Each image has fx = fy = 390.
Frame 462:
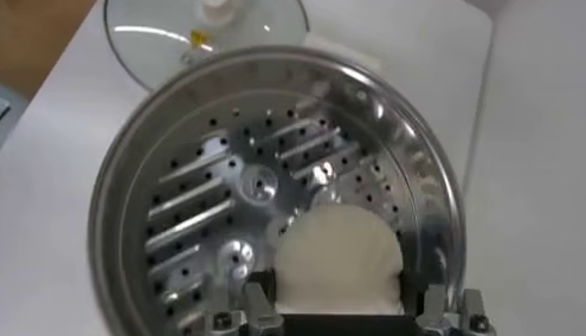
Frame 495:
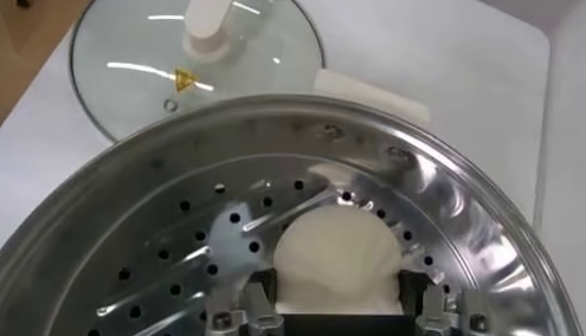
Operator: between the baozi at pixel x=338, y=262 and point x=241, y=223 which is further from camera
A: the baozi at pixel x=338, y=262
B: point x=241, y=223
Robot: B
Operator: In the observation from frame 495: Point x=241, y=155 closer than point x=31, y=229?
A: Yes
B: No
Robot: B
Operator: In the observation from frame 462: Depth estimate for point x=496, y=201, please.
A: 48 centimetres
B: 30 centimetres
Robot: A
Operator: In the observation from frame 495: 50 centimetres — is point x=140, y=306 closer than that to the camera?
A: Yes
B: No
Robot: A
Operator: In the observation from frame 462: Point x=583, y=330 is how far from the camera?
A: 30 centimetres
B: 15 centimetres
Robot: A
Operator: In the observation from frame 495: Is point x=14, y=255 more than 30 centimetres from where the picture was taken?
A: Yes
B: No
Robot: B
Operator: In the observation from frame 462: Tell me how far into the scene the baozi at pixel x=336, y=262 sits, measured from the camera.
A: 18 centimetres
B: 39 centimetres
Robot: A
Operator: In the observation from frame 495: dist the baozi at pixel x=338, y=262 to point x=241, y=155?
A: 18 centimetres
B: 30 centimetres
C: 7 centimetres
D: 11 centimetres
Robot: D
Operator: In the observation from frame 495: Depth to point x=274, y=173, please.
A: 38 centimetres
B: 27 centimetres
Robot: B
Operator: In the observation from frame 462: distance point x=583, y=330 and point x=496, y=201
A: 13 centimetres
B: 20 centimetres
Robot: B
